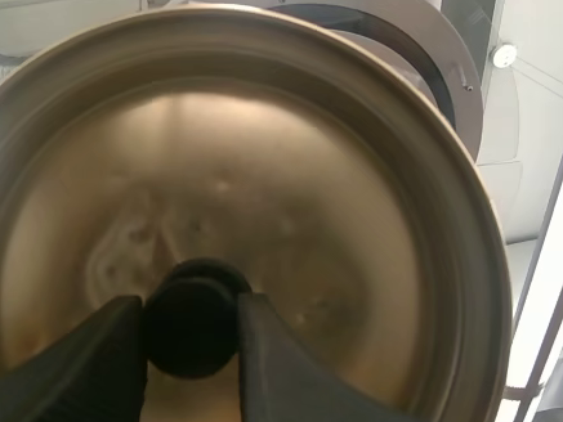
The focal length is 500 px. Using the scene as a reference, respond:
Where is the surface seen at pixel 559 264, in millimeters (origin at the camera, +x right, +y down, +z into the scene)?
(874, 167, 1646)

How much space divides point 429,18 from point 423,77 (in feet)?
0.44

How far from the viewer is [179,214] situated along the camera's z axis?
0.15 metres

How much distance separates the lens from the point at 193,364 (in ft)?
0.41

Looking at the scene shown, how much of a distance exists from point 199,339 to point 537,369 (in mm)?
2203

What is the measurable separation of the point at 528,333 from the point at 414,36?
50.22 inches

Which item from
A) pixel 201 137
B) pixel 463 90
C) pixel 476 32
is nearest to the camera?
pixel 201 137

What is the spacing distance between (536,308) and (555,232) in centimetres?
35.5

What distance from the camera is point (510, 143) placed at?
4.267 ft

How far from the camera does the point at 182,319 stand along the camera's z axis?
126 millimetres

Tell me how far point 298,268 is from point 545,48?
208.4 centimetres

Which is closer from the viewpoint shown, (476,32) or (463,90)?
(463,90)

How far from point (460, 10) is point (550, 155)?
83.6 cm

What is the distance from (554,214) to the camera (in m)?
1.53

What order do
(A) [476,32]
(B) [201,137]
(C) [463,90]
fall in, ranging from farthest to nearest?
(A) [476,32] > (C) [463,90] > (B) [201,137]

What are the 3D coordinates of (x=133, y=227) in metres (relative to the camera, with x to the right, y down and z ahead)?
(-0.046, 0.005, 0.154)

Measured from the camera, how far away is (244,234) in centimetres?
15.5

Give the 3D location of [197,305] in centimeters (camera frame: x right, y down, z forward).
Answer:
(-2.1, 2.4, 12.5)

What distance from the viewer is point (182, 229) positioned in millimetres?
155

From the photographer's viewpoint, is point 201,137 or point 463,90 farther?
point 463,90

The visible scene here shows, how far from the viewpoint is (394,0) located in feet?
3.51

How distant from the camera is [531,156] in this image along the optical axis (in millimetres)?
2178

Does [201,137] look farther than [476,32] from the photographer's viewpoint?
No
